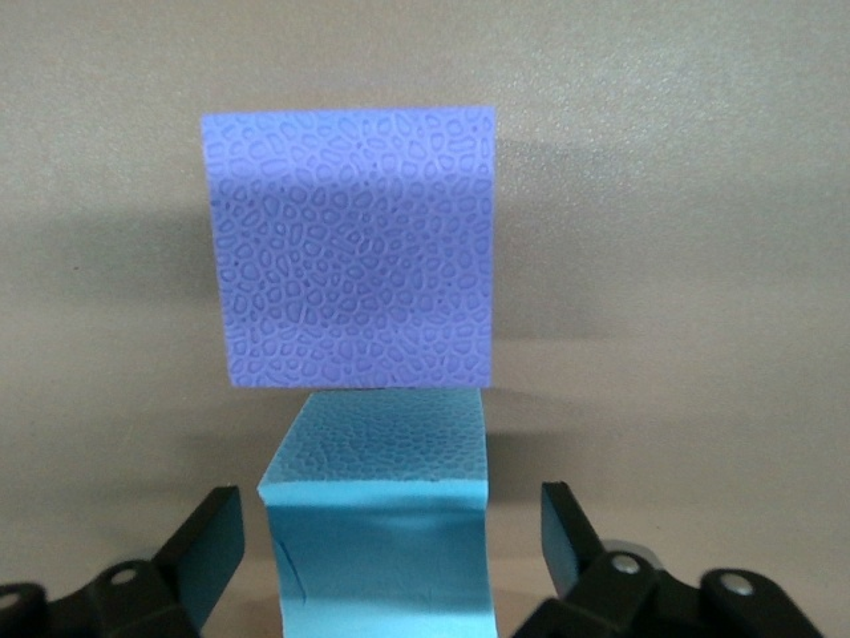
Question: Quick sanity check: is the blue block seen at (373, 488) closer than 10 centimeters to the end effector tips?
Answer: yes

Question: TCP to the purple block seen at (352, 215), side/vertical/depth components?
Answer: left by 0.5 centimeters, up by 8.7 centimeters and back by 4.9 centimeters

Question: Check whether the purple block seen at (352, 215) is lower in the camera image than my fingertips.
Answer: no

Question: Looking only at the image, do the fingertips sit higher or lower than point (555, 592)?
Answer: higher

